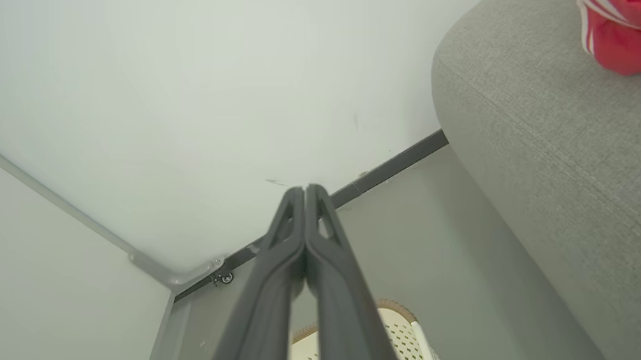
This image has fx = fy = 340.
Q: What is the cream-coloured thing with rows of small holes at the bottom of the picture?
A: It looks like a perforated cream container, perhaps a basket, only partly in view.
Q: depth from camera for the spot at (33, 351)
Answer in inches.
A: roughly 25.3 in
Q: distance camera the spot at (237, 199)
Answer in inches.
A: roughly 37.8 in
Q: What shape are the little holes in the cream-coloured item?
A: Small and round.
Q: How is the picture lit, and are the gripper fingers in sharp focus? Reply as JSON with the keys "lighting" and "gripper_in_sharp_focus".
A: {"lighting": "bright and even", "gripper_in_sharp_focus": false}
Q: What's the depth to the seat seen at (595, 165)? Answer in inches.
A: roughly 9.7 in
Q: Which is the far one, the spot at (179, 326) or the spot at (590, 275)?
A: the spot at (179, 326)
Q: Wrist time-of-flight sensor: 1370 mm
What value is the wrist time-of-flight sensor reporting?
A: 1370 mm
